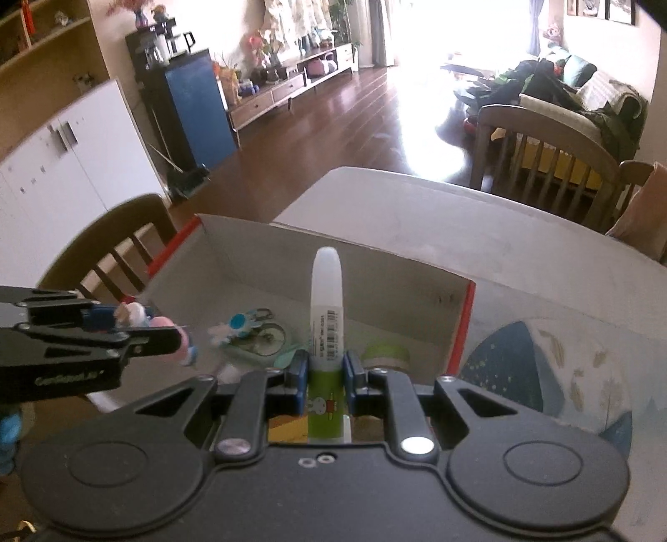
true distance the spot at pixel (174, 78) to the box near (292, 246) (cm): 191.4
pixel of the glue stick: (328, 317)
